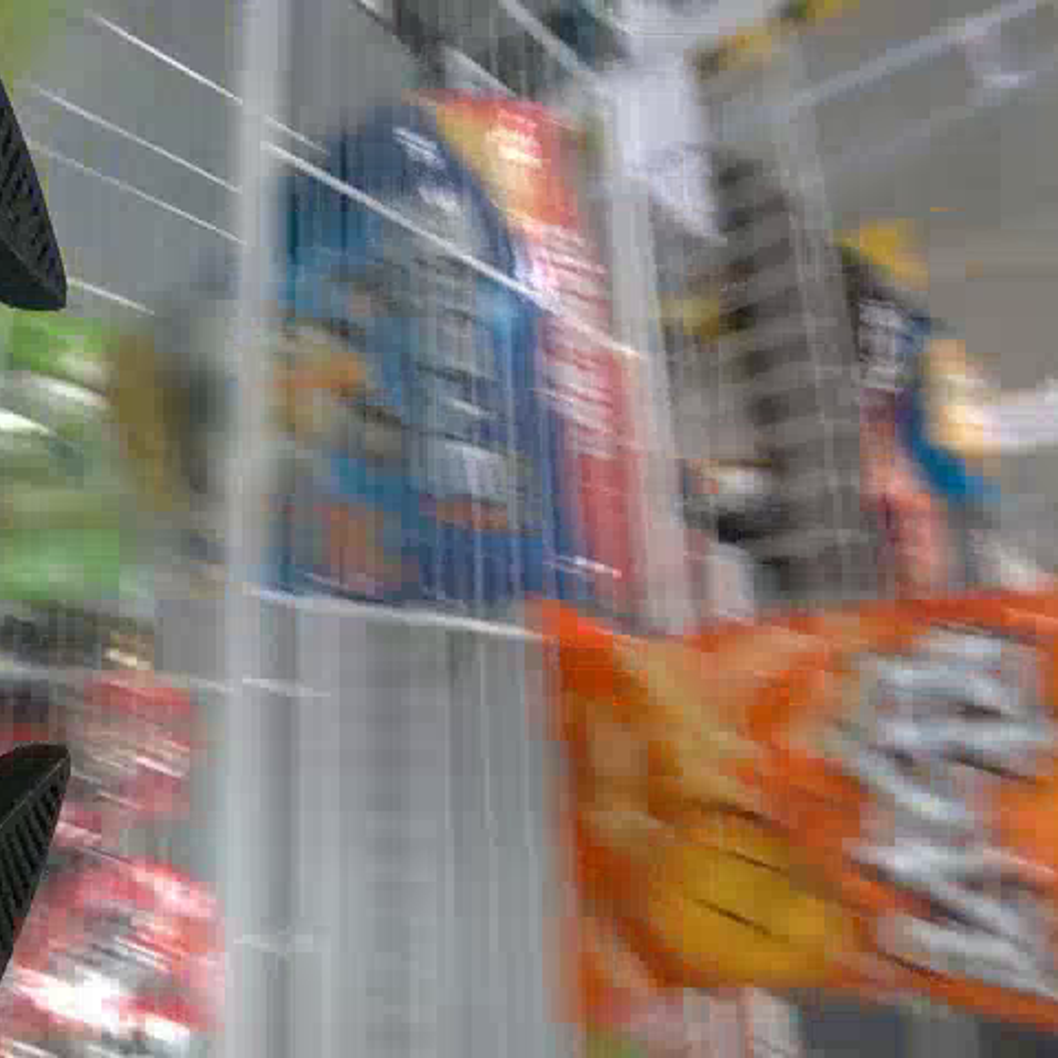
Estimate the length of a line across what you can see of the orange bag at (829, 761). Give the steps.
Physical size ≈ 12.5 cm
Edges: (822, 615), (841, 987)
Size in the image = √((841 - 822)² + (987 - 615)²) = 372 px
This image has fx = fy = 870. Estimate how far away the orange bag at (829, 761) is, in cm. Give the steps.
Distance from the camera = focal length × physical size / size in the image = 870 × 12.5 / 372 = 29.2 cm
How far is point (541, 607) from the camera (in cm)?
36.2
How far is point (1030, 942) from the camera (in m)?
0.27
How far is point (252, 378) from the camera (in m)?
0.27
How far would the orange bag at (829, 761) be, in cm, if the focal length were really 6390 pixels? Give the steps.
Distance from the camera = focal length × physical size / size in the image = 6390 × 12.5 / 372 = 214.7 cm
